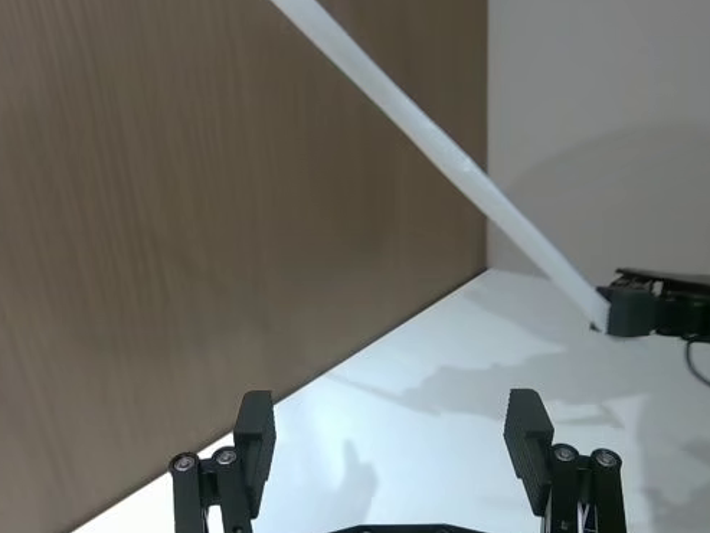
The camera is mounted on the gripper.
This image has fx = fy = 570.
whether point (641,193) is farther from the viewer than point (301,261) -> yes
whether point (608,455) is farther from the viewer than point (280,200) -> no
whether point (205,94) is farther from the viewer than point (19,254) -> yes
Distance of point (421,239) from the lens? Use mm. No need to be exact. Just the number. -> 762
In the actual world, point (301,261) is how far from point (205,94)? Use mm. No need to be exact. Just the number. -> 195
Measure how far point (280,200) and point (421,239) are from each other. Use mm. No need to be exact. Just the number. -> 260
